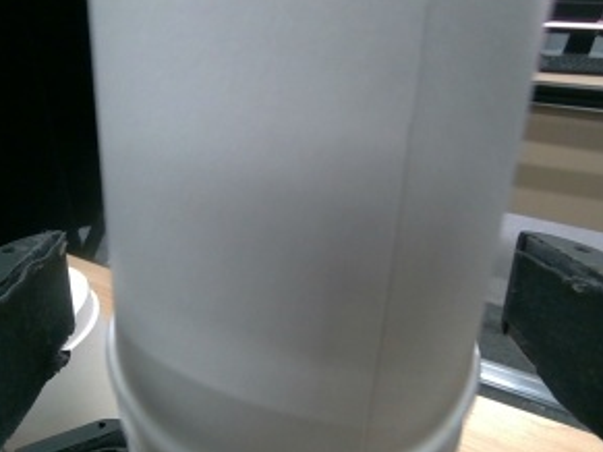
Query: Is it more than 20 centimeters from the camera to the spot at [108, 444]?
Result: no
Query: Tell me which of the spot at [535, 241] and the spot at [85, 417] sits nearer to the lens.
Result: the spot at [535, 241]
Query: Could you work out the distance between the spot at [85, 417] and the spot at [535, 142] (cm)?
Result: ~146.3 centimeters
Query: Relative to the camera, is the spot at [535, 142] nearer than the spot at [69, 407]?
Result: no
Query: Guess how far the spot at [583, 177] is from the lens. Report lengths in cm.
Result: ~138.2 centimeters
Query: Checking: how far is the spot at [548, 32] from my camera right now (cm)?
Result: ~154.0 centimeters
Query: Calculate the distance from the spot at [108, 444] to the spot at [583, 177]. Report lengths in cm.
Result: ~151.6 centimeters
